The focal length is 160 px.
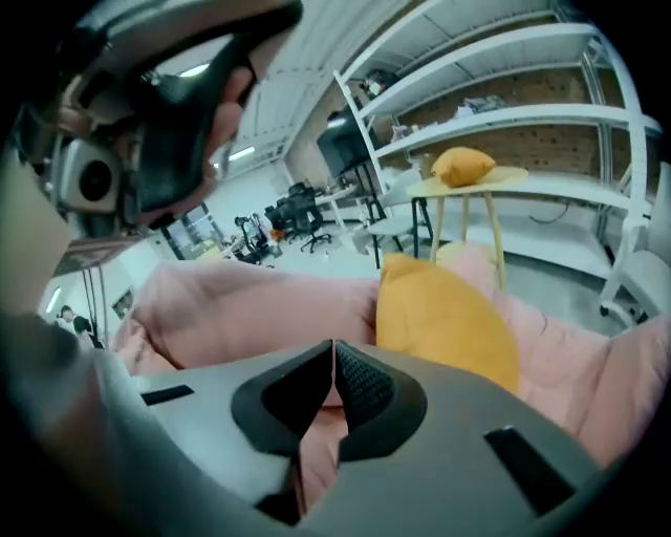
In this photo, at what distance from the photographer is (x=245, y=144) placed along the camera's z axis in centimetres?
294.4

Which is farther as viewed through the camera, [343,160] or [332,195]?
[332,195]

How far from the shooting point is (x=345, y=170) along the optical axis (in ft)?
7.033

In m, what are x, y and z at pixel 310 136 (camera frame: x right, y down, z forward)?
(-0.552, -2.864, 2.935)

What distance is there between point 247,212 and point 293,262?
3452 millimetres

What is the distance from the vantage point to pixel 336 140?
6.160ft

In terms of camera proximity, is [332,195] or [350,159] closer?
[350,159]

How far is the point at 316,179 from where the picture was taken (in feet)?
12.634

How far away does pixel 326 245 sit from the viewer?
2.776 meters

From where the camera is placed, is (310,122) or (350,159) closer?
(350,159)

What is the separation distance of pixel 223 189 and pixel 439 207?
5.852 m

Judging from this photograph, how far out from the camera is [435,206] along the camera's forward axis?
1.691 m

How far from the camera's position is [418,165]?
1174mm

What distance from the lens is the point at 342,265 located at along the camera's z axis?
6.389 ft

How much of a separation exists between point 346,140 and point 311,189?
38.74 inches

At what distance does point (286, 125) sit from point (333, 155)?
8.303 feet

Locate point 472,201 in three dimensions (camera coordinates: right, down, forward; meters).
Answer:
(1.489, -0.695, 1.343)
